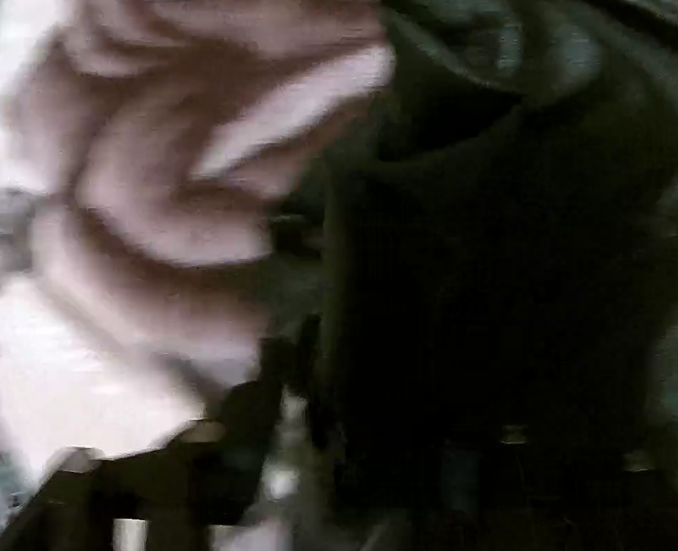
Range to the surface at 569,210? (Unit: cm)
15 cm
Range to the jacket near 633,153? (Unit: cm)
14 cm
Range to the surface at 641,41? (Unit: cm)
13 cm
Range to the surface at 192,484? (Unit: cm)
6 cm
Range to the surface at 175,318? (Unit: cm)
25 cm
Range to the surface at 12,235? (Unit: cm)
32 cm
